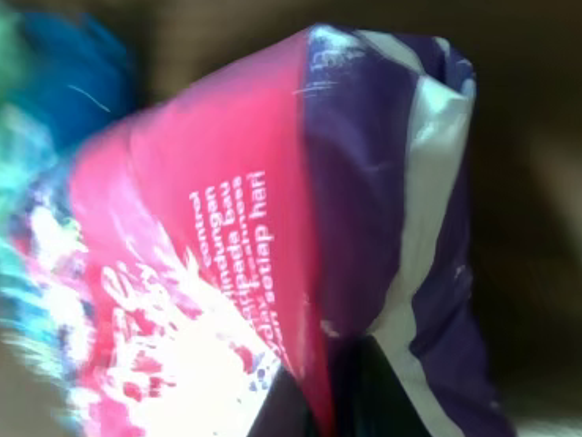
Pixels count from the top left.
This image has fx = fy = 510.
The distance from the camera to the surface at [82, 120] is 186 millimetres.
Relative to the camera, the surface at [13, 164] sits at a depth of 206 millimetres.
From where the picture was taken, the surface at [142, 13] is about 196 millimetres away.
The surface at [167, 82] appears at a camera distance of 196 millimetres.
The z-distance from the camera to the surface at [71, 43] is 199 millimetres.
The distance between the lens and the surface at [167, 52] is 193 millimetres.
